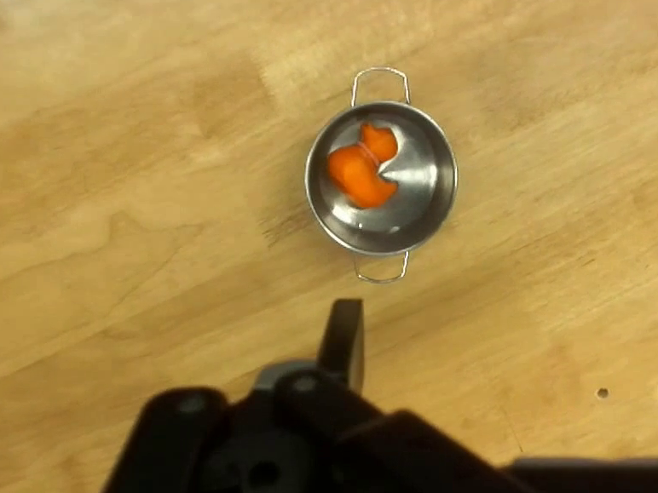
Operator: The point at 364,15 is how far from the camera? A rough figure will do.
Robot: 43 cm.
Operator: What's the camera depth reading for the point at 391,300? A rough figure will do.
Robot: 47 cm.
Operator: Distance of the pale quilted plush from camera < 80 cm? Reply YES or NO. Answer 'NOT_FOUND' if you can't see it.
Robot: NOT_FOUND
Operator: Point to a pot, then give the depth in centimeters. Answer 'NOT_FOUND' if you can't see it.
Robot: 424,191, 44 cm
